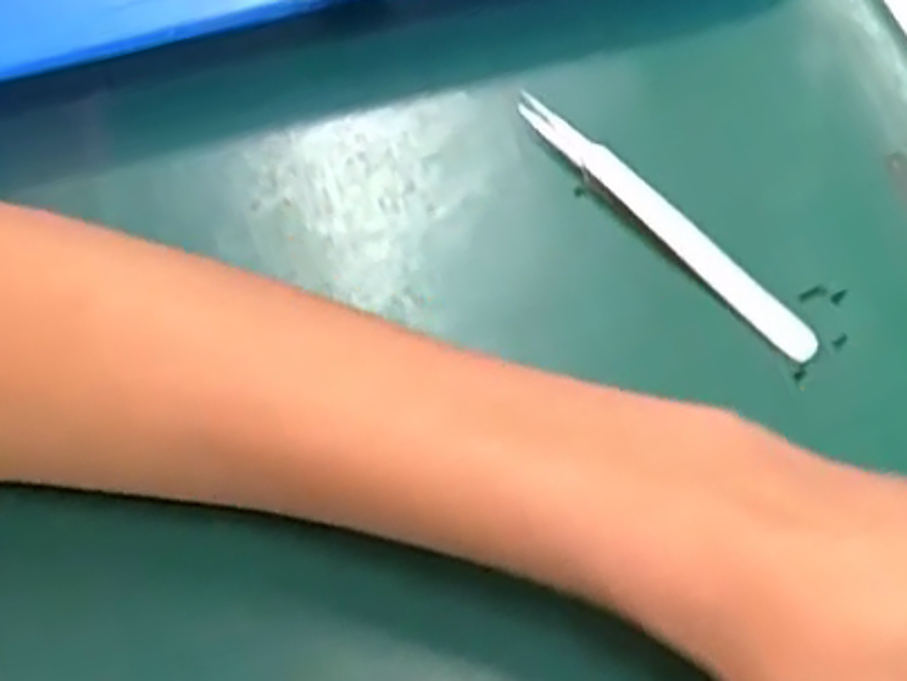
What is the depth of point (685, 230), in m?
0.363
